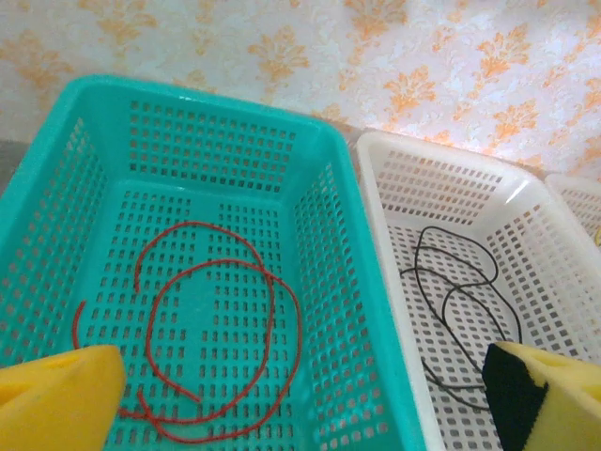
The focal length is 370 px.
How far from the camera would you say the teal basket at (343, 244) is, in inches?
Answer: It's roughly 12.7 in from the lens.
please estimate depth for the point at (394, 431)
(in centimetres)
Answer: About 22.1 cm.
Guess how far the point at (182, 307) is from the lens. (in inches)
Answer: Depth: 12.9 in.
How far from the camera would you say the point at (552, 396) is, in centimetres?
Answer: 6.8 cm or so.
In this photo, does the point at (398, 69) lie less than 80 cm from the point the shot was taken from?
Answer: Yes
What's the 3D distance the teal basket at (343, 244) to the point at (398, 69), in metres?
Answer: ~0.190 m
